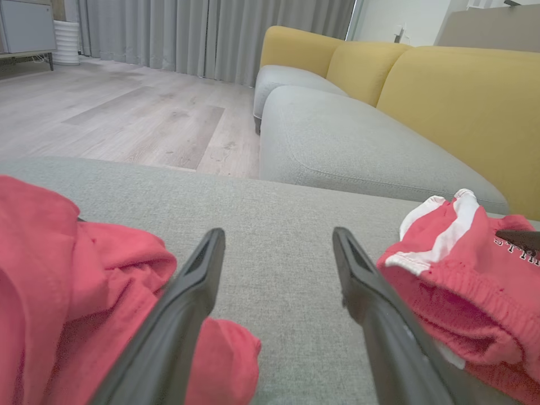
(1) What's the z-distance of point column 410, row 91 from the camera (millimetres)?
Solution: Approximately 1221 mm.
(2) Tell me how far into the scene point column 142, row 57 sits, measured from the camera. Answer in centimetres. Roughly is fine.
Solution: Approximately 315 cm.
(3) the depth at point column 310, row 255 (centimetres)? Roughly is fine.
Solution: Approximately 24 cm.
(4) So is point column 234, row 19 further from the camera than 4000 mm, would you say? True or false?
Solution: False.
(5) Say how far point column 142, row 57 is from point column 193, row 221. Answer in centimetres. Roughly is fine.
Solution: Approximately 360 cm.
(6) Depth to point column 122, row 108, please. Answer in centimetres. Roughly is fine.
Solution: Approximately 172 cm.
